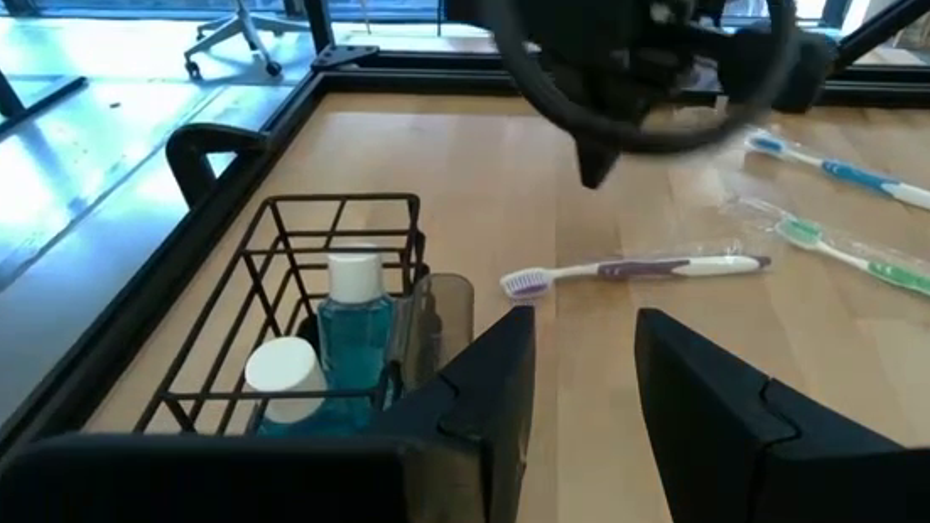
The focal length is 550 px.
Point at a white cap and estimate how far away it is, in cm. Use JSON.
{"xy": [353, 265], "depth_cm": 23.0}
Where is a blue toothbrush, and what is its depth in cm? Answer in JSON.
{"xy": [762, 142], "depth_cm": 50.0}
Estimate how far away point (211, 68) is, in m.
2.648
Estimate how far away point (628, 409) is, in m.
0.289
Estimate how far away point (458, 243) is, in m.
0.392
